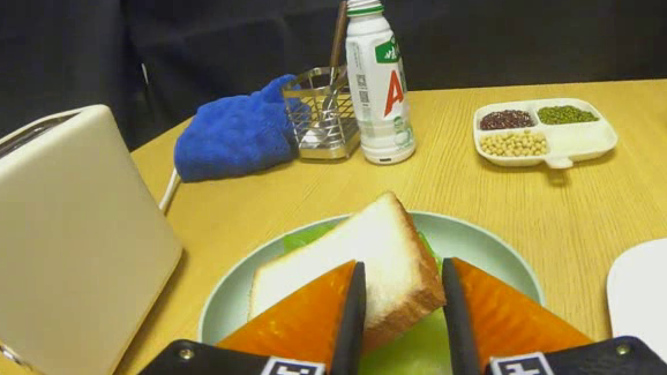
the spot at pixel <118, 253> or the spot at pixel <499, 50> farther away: The spot at pixel <499, 50>.
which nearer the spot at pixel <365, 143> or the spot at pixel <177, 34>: The spot at pixel <365, 143>.
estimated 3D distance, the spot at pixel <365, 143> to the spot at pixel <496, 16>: 335 millimetres.
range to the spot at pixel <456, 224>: 261 millimetres.
